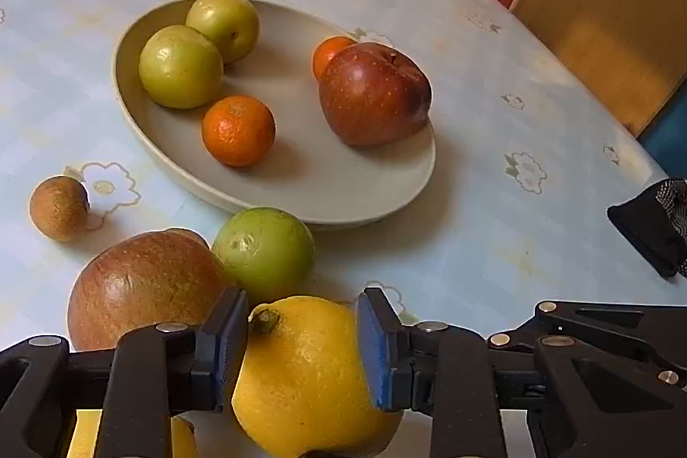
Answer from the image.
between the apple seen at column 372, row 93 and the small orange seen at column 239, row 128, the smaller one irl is the small orange.
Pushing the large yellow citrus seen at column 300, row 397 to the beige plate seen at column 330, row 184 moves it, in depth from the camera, farther
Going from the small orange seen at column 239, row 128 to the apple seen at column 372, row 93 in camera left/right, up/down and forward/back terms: 7 cm to the right, 2 cm up and 2 cm forward.
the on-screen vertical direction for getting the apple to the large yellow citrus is down
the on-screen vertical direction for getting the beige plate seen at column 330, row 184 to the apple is up
